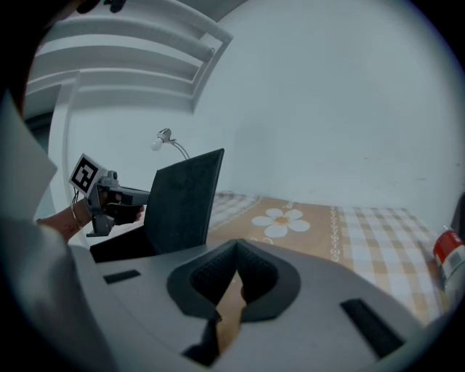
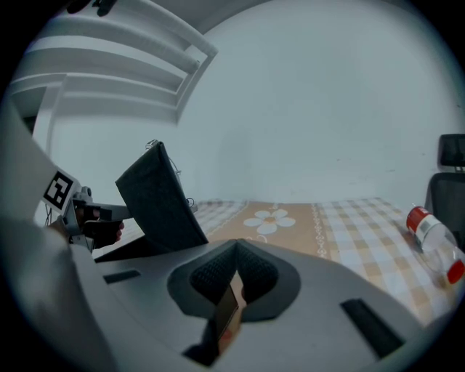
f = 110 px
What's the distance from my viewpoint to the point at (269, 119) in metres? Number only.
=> 0.463
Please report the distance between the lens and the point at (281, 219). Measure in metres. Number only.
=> 0.359
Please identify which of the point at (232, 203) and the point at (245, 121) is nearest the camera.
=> point at (245, 121)
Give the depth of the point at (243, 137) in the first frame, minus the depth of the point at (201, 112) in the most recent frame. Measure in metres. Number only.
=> -0.111
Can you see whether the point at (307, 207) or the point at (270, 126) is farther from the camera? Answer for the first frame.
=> point at (270, 126)
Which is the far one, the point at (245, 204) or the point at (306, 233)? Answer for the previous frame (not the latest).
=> point at (245, 204)
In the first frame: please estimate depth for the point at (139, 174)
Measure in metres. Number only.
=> 0.572
